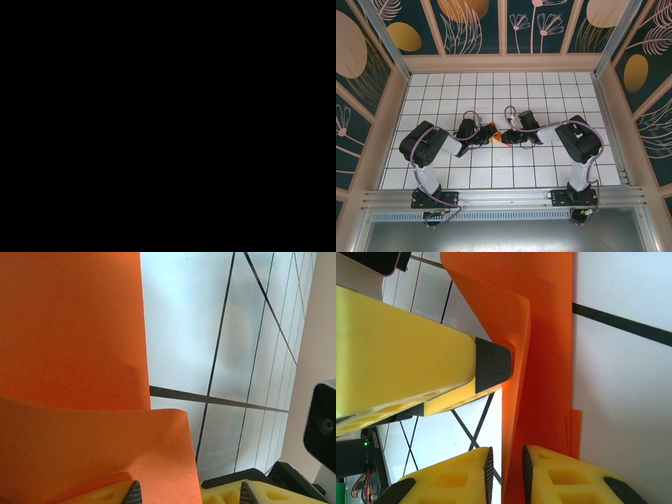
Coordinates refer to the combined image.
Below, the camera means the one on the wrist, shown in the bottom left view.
the paper @ (x=49, y=357) side relative to gripper (left/right)	Left.
camera depth of the paper @ (x=49, y=357)	7.0cm.
